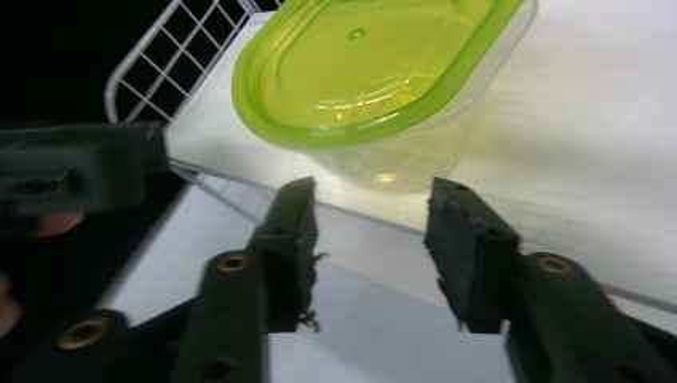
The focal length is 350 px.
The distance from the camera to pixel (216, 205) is 506 millimetres.
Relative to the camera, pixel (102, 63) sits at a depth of 441 millimetres.
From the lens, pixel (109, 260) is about 512 millimetres away.
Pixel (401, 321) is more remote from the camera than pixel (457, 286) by 238 millimetres.
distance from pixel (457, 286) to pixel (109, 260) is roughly 571 millimetres
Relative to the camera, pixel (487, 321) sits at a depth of 78 millimetres.
